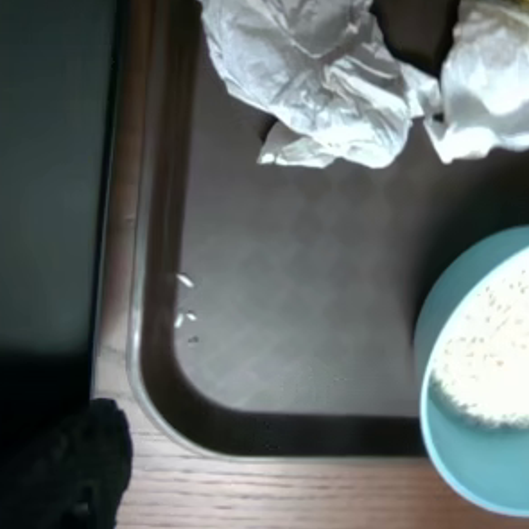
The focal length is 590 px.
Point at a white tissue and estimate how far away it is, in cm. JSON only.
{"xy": [303, 61], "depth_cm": 18.4}
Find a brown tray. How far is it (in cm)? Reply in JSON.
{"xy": [312, 250], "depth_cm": 23.2}
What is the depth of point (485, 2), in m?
0.200
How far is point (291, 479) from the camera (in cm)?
26.2
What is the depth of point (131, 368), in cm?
21.7
